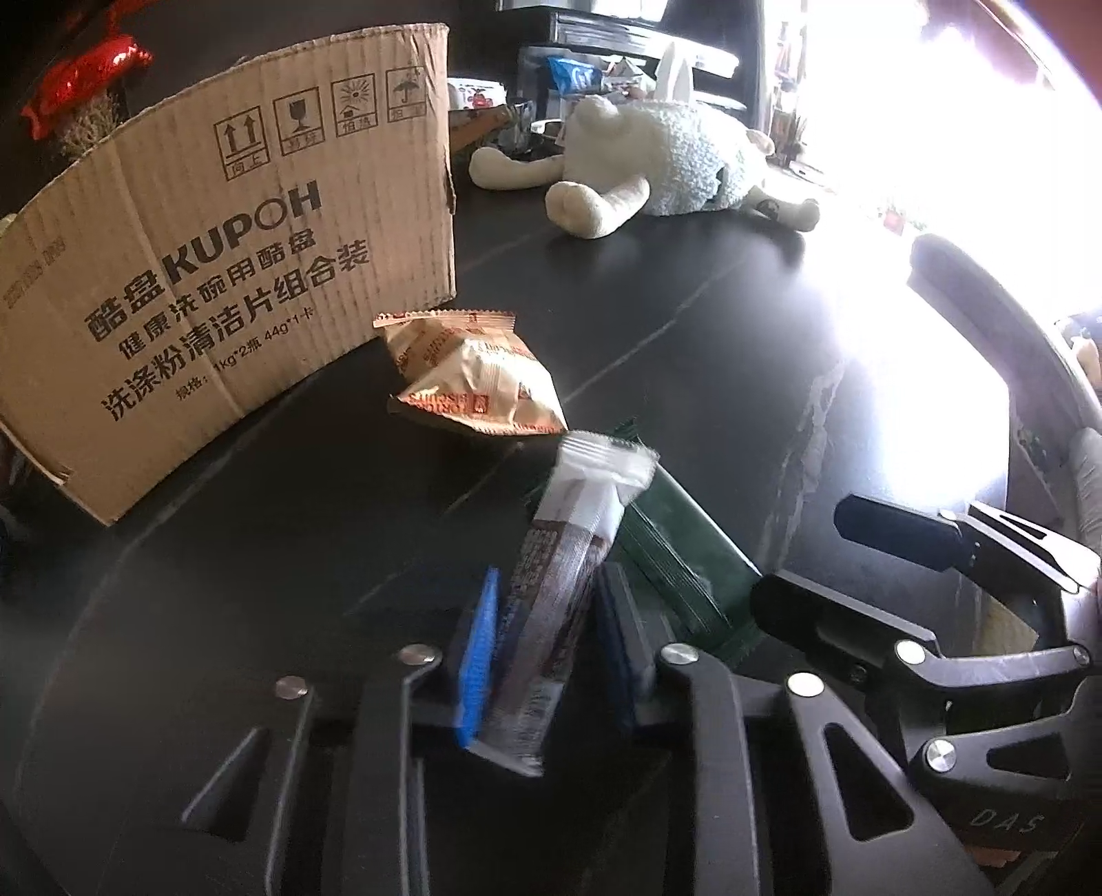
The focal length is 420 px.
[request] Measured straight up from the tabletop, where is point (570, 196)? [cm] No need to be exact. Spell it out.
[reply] four centimetres
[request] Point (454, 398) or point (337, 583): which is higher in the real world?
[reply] point (454, 398)
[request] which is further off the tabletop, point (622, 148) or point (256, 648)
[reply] point (622, 148)
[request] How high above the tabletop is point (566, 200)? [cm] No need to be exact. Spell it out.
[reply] three centimetres
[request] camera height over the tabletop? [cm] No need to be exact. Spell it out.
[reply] thirteen centimetres
